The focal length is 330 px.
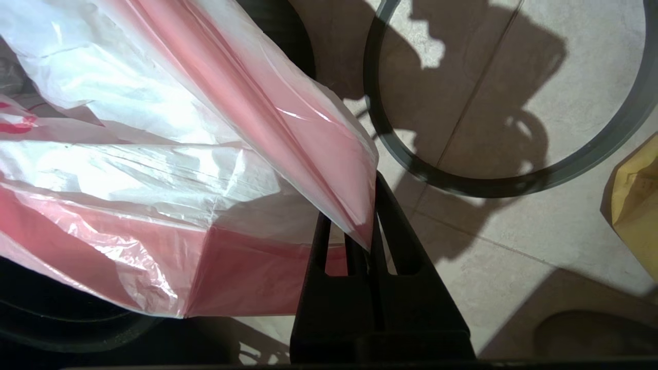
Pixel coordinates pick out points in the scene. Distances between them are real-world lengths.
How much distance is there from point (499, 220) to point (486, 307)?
0.131 meters

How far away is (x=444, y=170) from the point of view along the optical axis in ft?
1.215

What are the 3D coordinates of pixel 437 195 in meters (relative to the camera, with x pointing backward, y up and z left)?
(-0.385, -0.011, -0.126)

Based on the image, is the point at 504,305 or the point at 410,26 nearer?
the point at 410,26

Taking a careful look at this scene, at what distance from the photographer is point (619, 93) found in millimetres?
297

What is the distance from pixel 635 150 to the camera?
309mm

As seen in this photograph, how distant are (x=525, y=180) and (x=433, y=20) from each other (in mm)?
189

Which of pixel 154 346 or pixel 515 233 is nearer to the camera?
pixel 515 233

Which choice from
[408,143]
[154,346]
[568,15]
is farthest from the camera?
[154,346]

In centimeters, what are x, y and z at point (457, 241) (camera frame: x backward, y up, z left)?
(-40.3, -6.8, -15.7)

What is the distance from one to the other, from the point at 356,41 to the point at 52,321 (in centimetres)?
46.6

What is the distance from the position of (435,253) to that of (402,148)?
145 millimetres

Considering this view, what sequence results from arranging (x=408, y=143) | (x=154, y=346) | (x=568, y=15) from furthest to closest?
1. (x=154, y=346)
2. (x=408, y=143)
3. (x=568, y=15)

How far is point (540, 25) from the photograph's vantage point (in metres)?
0.290

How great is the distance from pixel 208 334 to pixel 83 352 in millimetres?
221

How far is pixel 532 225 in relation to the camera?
14.57 inches

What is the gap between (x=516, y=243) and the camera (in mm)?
384

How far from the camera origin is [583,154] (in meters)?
0.322

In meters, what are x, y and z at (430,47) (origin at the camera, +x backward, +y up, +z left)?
(-0.320, 0.134, -0.098)

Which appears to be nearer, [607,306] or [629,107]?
[629,107]

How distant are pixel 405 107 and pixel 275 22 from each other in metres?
0.160

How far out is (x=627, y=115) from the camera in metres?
0.300

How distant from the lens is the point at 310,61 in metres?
0.353
